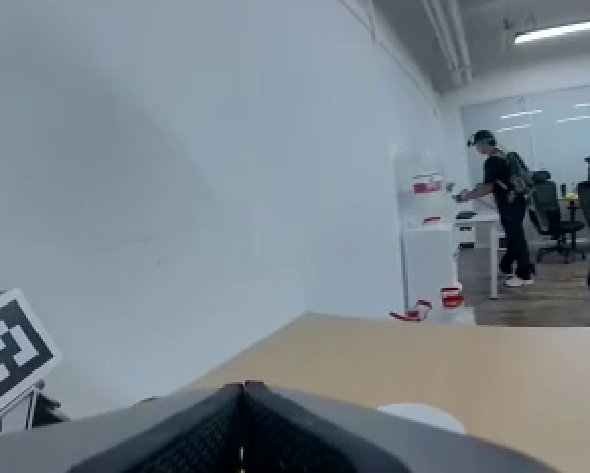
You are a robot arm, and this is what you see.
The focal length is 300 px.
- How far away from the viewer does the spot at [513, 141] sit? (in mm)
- 3891 mm
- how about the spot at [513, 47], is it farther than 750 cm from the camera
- no
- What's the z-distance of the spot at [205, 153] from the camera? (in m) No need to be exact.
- 0.62 m
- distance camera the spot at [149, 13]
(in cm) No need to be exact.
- 50 cm
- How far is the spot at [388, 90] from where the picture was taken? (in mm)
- 1922 mm
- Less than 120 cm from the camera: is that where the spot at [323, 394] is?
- yes
